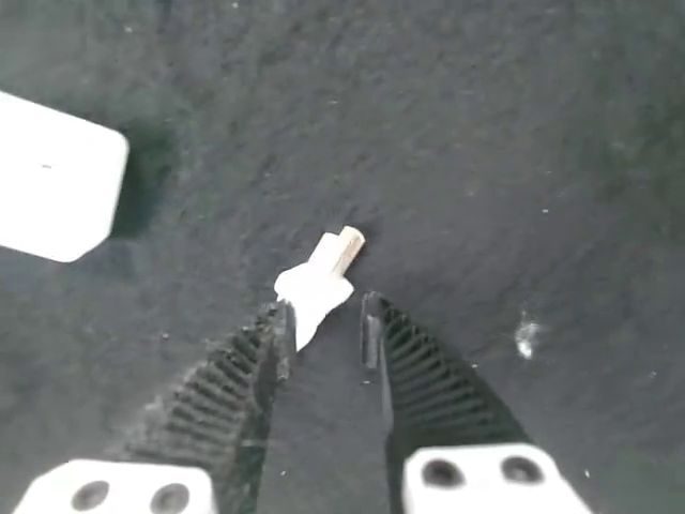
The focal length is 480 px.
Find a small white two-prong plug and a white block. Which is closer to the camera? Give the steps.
Small white two-prong plug: at (313, 287), depth ~ 12.8 cm
White block: at (54, 193), depth ~ 10.7 cm
Compare the depths: 10.7 < 12.8
Closer: white block
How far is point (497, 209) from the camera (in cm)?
13.3
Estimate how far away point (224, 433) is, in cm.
8.6
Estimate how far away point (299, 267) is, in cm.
13.3
